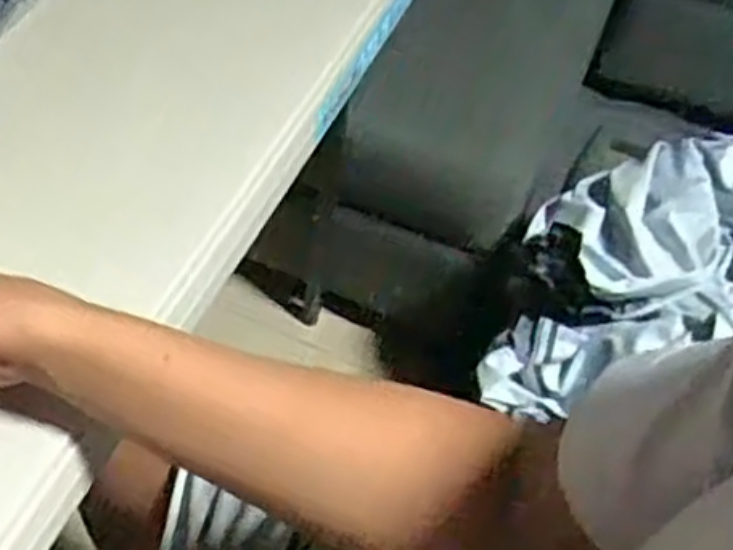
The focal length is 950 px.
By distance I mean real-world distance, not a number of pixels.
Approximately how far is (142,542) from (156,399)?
0.390 m

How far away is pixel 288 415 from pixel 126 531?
1.296ft

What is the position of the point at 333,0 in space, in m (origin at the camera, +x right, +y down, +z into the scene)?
(-0.028, -0.227, 0.781)

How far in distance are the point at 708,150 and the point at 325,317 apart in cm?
57.1

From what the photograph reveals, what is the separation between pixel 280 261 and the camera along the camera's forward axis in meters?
1.348

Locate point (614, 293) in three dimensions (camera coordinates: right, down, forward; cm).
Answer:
(24.8, 1.8, 99.1)

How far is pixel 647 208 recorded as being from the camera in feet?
3.481

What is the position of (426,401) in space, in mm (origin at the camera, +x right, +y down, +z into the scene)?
(27, 58, 449)

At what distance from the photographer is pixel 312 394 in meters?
0.435

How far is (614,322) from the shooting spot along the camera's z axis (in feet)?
3.306

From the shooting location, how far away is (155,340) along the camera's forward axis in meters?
0.428

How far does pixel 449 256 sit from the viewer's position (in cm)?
122.8

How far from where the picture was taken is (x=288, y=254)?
4.323 feet

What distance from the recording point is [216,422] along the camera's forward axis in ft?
1.393

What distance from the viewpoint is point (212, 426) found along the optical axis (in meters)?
0.425

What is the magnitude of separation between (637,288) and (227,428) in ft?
2.146
